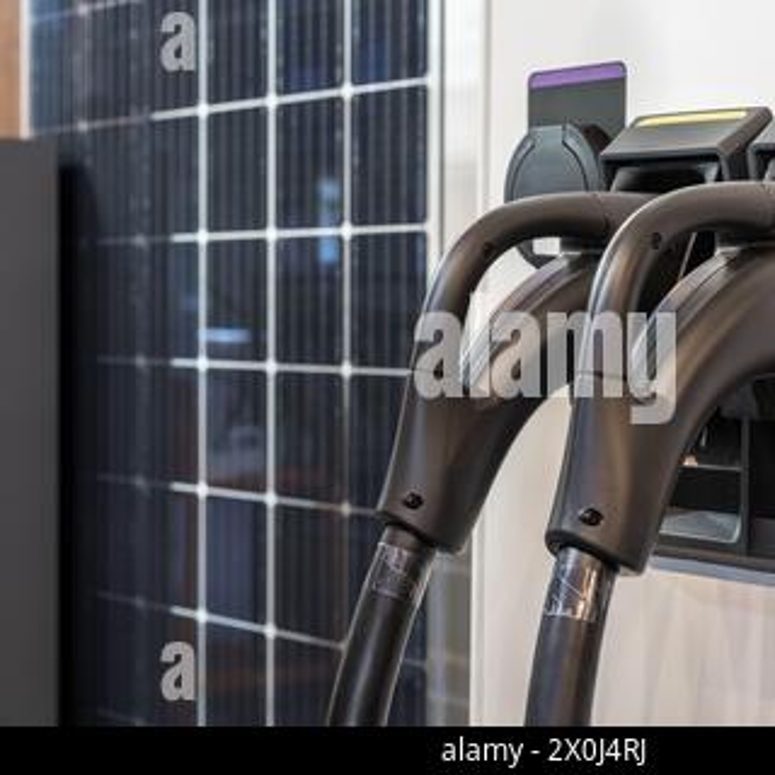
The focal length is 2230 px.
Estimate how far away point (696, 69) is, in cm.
169.9
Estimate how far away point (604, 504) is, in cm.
138.3
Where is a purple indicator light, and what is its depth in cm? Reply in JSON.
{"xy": [577, 76], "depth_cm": 179.1}
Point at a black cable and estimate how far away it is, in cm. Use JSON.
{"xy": [381, 630], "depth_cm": 152.5}
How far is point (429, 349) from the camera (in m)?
1.564
